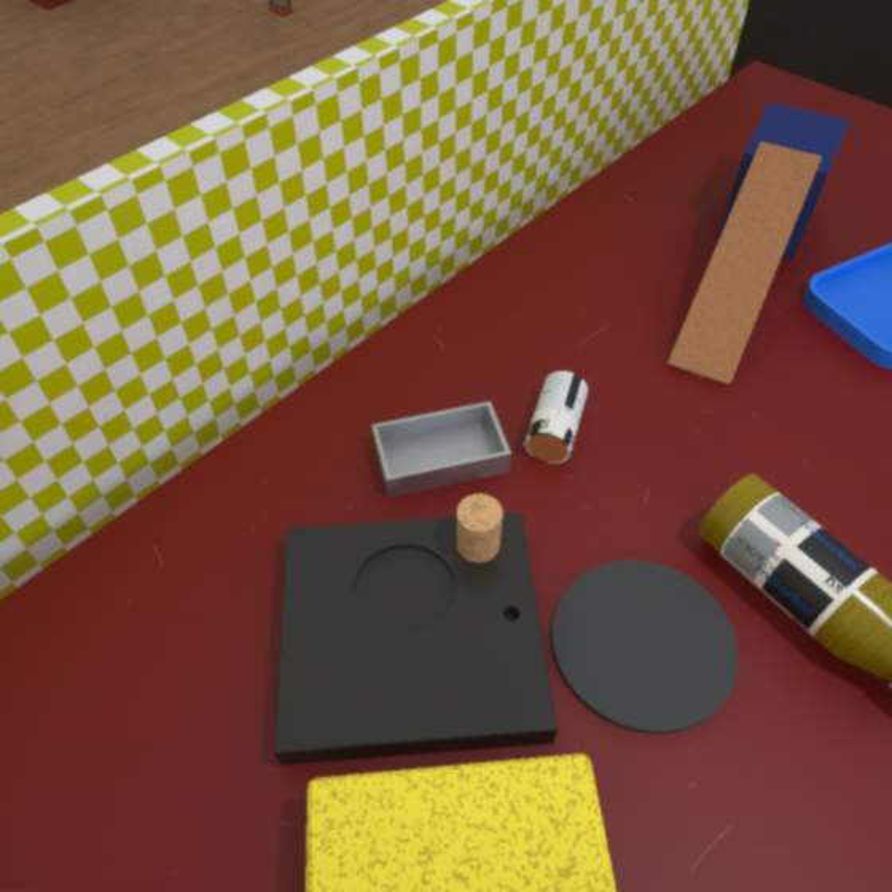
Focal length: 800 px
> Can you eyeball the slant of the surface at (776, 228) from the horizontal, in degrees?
26 degrees
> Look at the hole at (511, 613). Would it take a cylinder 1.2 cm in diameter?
no
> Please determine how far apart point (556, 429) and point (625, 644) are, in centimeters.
12.2 cm
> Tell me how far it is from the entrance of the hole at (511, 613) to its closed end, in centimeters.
0.7 cm
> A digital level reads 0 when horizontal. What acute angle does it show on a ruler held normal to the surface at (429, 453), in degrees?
90 degrees
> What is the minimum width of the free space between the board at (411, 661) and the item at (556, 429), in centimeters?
4.9 cm
